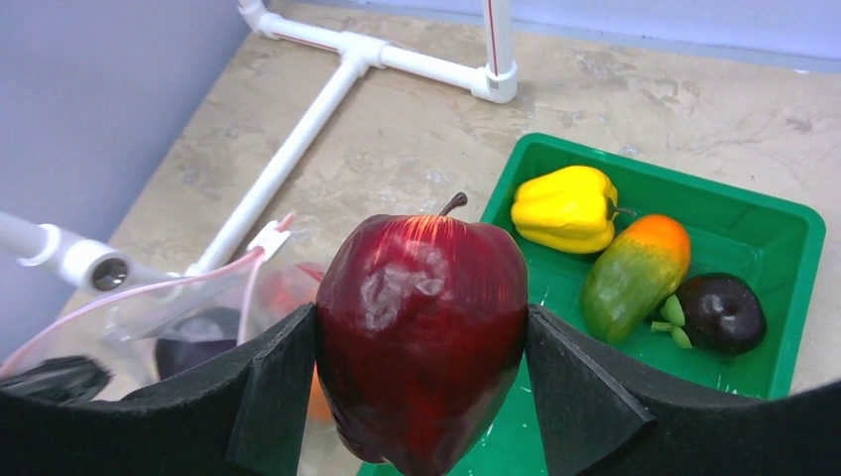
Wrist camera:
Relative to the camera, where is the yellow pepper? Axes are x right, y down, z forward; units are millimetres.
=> (114, -28, 361)
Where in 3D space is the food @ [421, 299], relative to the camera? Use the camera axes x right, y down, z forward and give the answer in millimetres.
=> (-2, 15, 119)
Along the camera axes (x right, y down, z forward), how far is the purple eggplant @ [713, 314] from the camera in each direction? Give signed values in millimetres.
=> (210, 52, 315)
